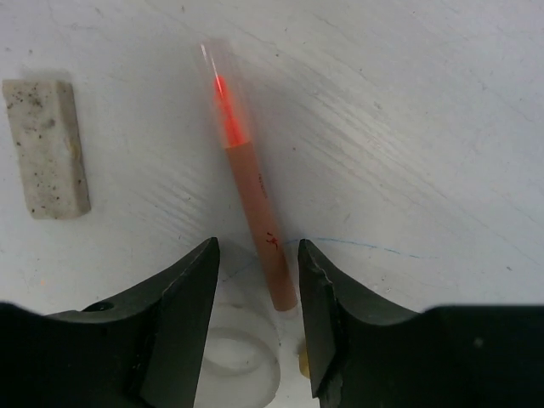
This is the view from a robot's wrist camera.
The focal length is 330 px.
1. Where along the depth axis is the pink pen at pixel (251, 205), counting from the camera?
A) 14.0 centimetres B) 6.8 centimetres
A
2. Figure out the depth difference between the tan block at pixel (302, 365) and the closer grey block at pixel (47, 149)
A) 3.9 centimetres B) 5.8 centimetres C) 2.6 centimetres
A
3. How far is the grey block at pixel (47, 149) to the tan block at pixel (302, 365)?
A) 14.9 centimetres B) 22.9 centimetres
A
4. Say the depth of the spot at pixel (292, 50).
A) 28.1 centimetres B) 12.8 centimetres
B
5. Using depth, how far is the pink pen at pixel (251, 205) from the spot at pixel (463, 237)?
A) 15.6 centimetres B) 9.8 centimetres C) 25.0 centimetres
B
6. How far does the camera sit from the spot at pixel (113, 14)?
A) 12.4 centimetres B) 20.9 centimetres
A
